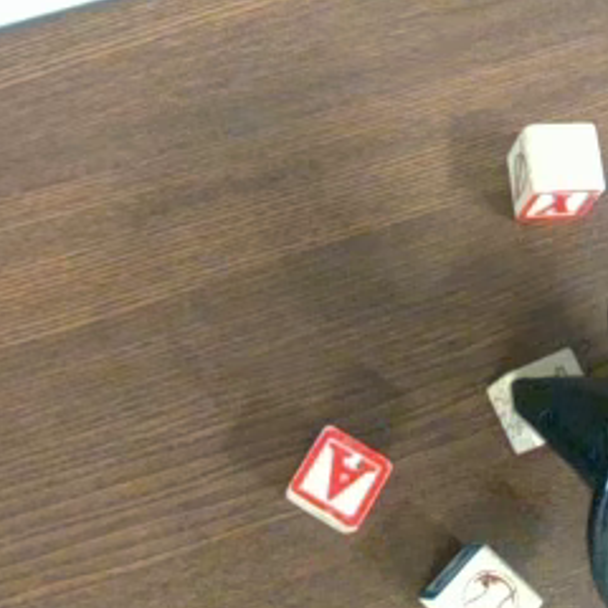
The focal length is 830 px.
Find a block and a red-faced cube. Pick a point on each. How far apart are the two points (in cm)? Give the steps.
Block: at (480, 599), depth ≈ 30.4 cm
Red-faced cube: at (340, 480), depth ≈ 31.1 cm
Gap in the image plane ≈ 6.7 cm
Depth gap = 31.1 - 30.4 = 0.7 cm
Straight-line distance = √(gap in the image plane² + depth gap²) = √(6.7² + 0.7²) = 6.7 cm
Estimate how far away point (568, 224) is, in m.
0.37
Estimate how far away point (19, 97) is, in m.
0.37
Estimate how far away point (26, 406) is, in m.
0.34
